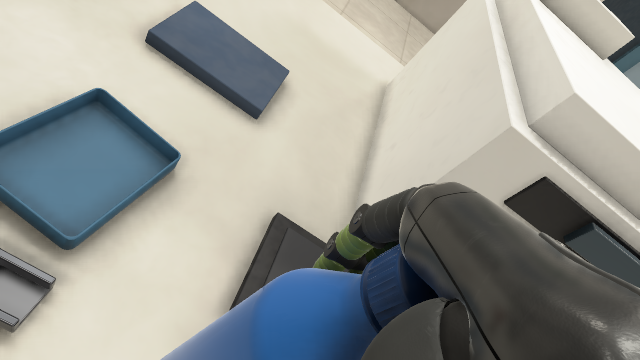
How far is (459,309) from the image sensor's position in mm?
93

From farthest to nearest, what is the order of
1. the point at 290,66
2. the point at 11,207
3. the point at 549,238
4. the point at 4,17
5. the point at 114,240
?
1. the point at 290,66
2. the point at 4,17
3. the point at 114,240
4. the point at 11,207
5. the point at 549,238

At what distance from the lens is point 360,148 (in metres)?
0.84

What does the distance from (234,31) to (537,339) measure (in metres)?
0.79

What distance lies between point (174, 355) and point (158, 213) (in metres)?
0.28

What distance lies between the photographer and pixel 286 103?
779mm

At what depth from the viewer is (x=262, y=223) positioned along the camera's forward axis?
585mm

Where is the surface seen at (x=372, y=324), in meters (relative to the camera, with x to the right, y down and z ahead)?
(0.017, 0.048, 0.133)

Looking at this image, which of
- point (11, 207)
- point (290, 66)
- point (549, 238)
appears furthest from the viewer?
point (290, 66)

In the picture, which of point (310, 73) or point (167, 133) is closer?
point (167, 133)

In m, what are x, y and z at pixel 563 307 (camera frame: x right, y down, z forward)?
(0.044, 0.023, 0.072)

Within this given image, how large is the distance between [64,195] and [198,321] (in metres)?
0.21

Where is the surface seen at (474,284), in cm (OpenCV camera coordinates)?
(3.5, 2.4, 9.1)

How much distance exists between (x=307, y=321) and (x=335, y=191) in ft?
1.85

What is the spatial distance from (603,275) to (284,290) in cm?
11.8

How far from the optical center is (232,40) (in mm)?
750

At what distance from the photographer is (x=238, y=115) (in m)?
0.68

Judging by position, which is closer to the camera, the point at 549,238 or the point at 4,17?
the point at 549,238

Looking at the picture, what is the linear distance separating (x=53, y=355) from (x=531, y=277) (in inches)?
16.90

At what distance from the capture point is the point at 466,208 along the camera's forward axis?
0.12 meters

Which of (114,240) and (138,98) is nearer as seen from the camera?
(114,240)

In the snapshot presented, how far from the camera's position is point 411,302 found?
122 millimetres

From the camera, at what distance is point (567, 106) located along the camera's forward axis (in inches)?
17.48
